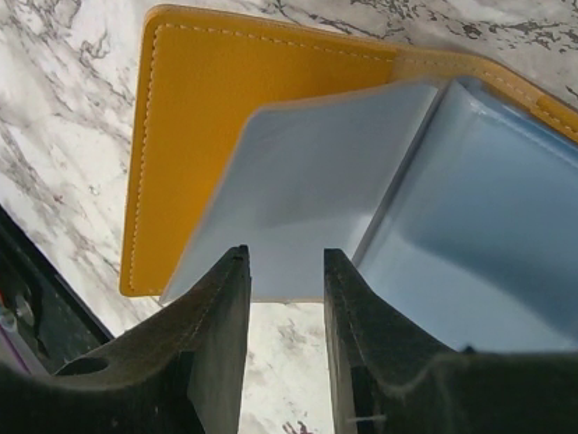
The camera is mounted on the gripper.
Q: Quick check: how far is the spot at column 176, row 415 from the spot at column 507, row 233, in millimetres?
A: 99
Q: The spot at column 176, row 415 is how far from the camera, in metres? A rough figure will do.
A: 0.07
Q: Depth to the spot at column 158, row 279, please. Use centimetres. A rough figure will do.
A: 17
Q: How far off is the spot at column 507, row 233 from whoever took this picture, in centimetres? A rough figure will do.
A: 14
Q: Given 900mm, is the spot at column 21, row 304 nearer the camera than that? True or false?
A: true
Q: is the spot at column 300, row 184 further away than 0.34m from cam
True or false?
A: false
